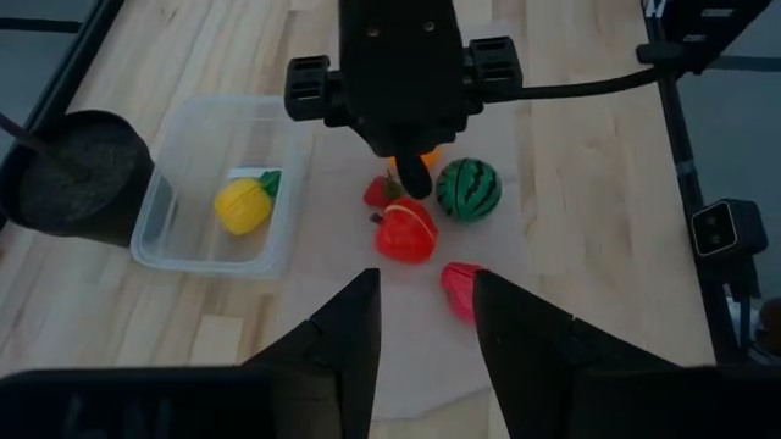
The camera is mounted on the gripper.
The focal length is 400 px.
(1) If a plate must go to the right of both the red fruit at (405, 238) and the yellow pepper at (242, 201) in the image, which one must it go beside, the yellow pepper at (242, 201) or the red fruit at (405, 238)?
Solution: the red fruit
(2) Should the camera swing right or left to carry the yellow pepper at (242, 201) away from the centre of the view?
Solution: right
